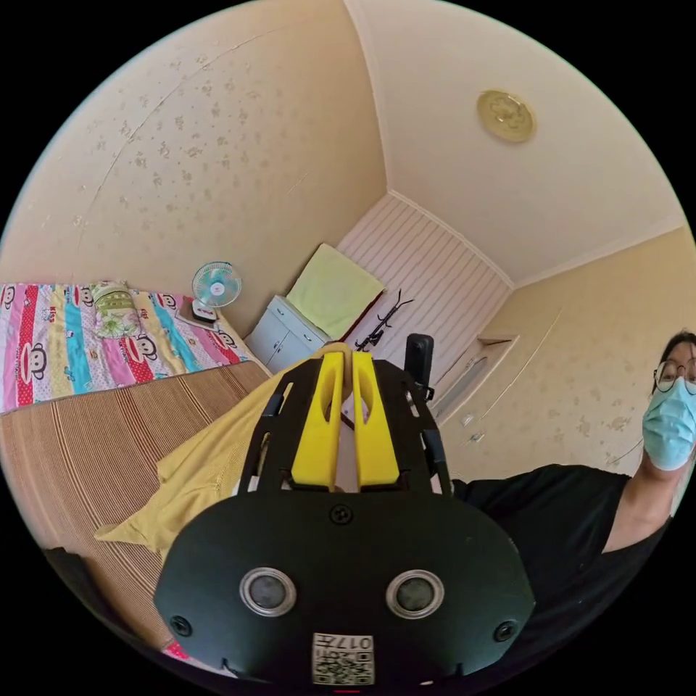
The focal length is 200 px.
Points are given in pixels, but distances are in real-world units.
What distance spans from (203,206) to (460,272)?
262.5 centimetres

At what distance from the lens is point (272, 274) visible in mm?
1876

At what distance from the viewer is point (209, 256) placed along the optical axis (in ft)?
3.787

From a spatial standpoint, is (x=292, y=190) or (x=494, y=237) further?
(x=494, y=237)

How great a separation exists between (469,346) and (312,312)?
6.170 ft

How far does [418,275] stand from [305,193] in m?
1.549

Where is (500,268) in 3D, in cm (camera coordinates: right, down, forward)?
(194.1, -113.2, 208.1)

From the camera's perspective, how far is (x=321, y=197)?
156.9cm

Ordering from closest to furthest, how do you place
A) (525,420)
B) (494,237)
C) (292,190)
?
(525,420) < (292,190) < (494,237)

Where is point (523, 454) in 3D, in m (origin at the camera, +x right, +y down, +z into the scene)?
(0.834, 0.471, 0.702)

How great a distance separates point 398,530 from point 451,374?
253.0 cm

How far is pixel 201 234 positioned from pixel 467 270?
2719 millimetres

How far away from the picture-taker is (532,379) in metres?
0.973

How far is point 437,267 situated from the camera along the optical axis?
2.230 metres

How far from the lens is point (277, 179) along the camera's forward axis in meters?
1.095

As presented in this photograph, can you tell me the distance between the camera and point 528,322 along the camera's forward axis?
1.398m

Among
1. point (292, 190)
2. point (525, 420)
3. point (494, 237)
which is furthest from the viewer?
point (494, 237)

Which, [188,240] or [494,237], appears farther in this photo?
[494,237]

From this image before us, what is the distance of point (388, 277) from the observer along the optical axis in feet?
7.671

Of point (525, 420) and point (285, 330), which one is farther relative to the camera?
point (285, 330)

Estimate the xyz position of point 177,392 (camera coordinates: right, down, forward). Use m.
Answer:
(-0.755, 0.158, 0.691)

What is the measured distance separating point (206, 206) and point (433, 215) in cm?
252.0

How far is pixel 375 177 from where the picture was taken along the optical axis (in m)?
1.846
